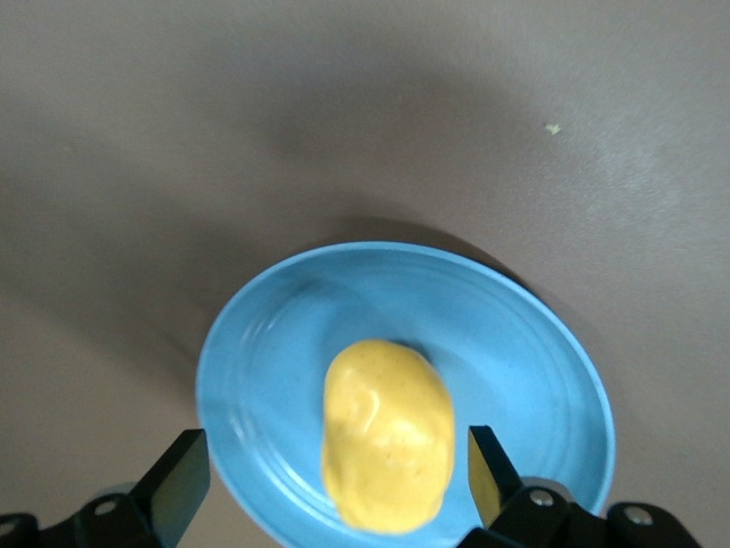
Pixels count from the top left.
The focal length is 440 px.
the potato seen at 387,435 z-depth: 17.4 cm
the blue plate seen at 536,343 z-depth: 19.3 cm
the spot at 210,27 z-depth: 19.2 cm
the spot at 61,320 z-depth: 26.6 cm
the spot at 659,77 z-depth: 16.0 cm
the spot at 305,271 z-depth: 20.0 cm
